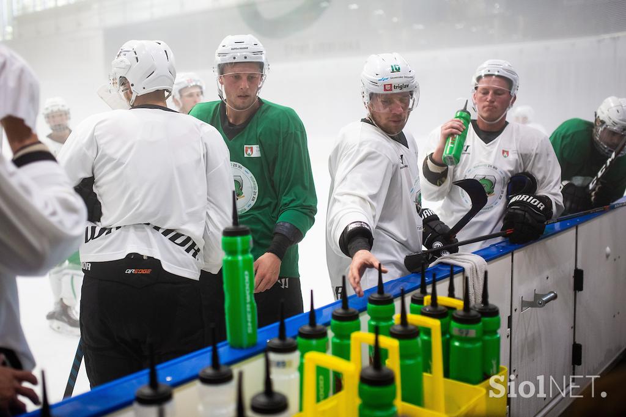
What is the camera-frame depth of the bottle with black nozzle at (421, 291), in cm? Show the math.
Edges: (426, 267), (410, 312)
Real size parallel to the image plane ~ 10.0 cm
Size in the image = sqrt((426 - 410)**2 + (312 - 267)**2) = 48 px
Focal length ~ 560 px
Depth = focal length * real size / size in the image = 560 * 10.0 / 48 = 116.7 cm
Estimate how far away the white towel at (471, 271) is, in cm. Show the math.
Edges: (435, 260), (480, 302)
Real size parallel to the image plane ~ 17.2 cm
Size in the image = sqrt((480 - 435)**2 + (302 - 260)**2) = 62 px
Depth = focal length * real size / size in the image = 560 * 17.2 / 62 = 155.4 cm
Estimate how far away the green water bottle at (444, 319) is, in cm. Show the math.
Edges: (433, 273), (447, 376)
Real size parallel to the image plane ~ 20.2 cm
Size in the image = sqrt((447 - 433)**2 + (376 - 273)**2) = 104 px
Depth = focal length * real size / size in the image = 560 * 20.2 / 104 = 108.8 cm
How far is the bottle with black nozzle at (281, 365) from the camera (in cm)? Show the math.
Edges: (280, 304), (297, 412)
Real size parallel to the image plane ~ 16.6 cm
Size in the image = sqrt((297 - 280)**2 + (412 - 304)**2) = 109 px
Depth = focal length * real size / size in the image = 560 * 16.6 / 109 = 85.3 cm
